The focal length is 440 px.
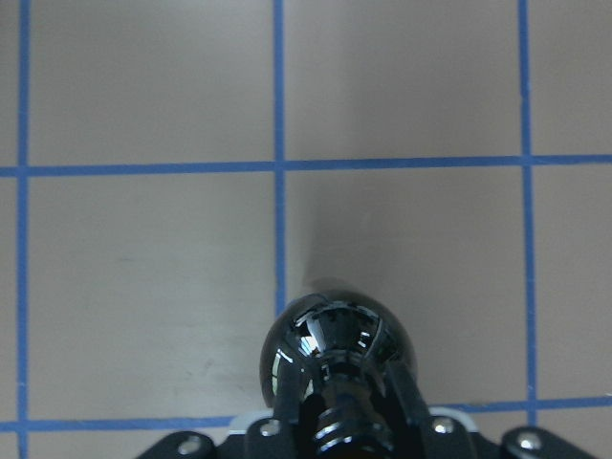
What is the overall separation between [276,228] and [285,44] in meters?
0.177

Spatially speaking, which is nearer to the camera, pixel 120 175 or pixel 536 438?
pixel 536 438

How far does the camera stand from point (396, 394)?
0.449 ft

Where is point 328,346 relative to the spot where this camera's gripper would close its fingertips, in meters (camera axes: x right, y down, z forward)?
(-0.004, -0.010, 0.023)

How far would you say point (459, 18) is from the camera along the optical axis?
429mm

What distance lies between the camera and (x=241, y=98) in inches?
16.62

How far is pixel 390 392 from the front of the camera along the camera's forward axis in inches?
5.75

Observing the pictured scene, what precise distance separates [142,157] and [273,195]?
12.8 cm

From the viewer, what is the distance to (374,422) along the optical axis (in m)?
0.125

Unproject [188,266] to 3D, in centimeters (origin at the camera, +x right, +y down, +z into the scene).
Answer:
(-11.5, 3.6, 41.9)

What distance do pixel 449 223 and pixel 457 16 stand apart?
0.660 ft

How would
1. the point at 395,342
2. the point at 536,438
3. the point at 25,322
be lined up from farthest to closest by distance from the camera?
the point at 25,322 → the point at 395,342 → the point at 536,438

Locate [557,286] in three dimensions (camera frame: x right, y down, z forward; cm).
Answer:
(24.3, 5.7, 43.5)

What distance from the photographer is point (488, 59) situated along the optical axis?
0.434m

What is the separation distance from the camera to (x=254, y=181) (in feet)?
1.383

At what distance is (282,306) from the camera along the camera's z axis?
0.420 m

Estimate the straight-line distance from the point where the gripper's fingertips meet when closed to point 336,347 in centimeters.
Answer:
2.4

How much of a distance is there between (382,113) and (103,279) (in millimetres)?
308

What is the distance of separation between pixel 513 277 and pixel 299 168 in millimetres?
234

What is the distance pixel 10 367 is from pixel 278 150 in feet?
1.056

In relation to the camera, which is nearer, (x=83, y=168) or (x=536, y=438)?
(x=536, y=438)

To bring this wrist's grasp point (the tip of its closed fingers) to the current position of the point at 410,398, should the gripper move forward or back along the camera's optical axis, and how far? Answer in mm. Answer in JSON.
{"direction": "back", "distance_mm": 29}

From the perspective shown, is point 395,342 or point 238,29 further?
point 238,29

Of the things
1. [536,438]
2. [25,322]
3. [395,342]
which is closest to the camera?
[536,438]

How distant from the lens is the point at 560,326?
43.6 centimetres

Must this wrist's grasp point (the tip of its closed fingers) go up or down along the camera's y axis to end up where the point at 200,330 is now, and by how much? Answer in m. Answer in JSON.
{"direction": "down", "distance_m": 0.038}

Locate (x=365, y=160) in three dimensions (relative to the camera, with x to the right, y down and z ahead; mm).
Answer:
(53, -66, 425)
